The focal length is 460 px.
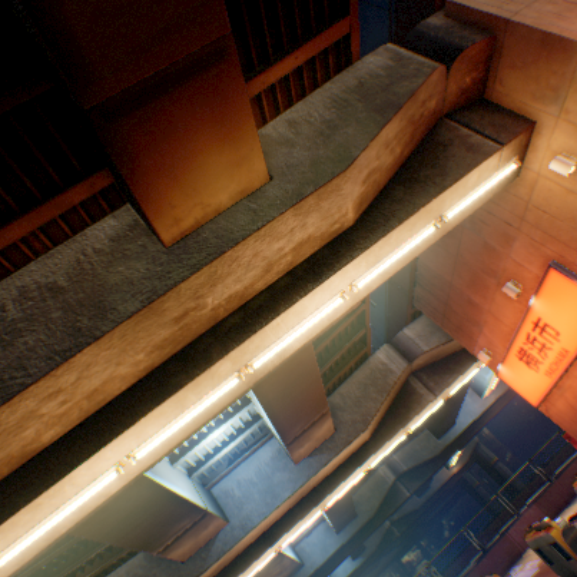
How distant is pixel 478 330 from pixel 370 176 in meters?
10.1

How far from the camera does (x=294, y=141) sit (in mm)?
8185

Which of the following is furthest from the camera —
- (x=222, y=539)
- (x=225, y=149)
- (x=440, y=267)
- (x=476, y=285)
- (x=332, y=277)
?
(x=222, y=539)

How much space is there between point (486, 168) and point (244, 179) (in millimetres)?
5190

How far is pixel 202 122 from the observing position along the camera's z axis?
20.6 feet

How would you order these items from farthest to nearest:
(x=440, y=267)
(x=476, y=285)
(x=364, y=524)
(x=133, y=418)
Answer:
(x=364, y=524) → (x=440, y=267) → (x=476, y=285) → (x=133, y=418)

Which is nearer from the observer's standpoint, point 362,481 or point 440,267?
point 440,267

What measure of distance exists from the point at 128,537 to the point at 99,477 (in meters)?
7.23

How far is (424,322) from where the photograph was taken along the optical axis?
21.2 m

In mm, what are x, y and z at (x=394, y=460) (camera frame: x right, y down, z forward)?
(8801, 14227, 39086)

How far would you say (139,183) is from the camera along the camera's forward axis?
6.27 m

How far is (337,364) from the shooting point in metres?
19.8

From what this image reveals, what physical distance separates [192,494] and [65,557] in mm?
4896

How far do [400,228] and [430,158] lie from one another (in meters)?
1.89

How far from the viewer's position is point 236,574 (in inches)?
718

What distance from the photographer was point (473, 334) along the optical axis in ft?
55.2

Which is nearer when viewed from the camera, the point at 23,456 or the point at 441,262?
the point at 23,456

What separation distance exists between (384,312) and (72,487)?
683 inches

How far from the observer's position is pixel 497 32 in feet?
29.2

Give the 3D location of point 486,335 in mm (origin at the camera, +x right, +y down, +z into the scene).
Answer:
(6855, 1610, 16174)

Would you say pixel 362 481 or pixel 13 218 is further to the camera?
pixel 362 481

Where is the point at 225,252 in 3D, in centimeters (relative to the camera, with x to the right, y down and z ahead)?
(-97, -56, 699)

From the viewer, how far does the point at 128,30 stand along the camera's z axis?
4.95m
